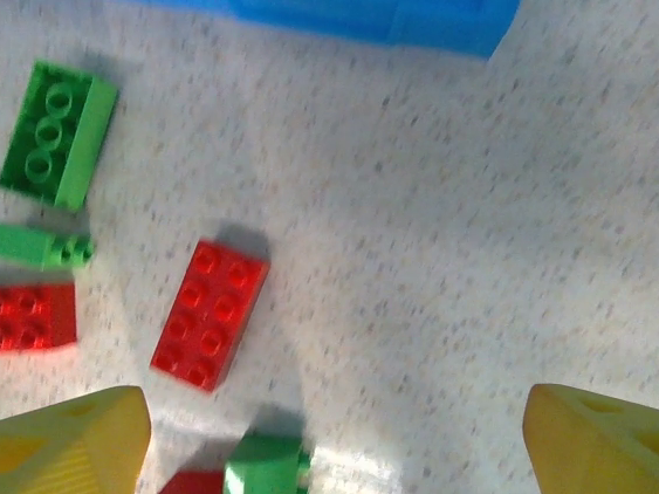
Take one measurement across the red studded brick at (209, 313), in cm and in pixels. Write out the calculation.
True span ≈ 6.3 cm
Endpoints: (182, 381), (236, 250)
Span in pixels = √((236 − 182)² + (381 − 250)²) = 142 px
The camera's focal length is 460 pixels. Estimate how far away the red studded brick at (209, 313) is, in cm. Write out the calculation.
Depth = focal length × true span / span in pixels = 460 × 6.3 / 142 = 20.4 cm
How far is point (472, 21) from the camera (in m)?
0.164
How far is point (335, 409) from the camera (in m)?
0.216
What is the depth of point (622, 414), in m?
0.074
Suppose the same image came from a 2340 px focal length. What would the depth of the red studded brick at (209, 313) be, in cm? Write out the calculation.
Depth = focal length × true span / span in pixels = 2340 × 6.3 / 142 = 103.8 cm
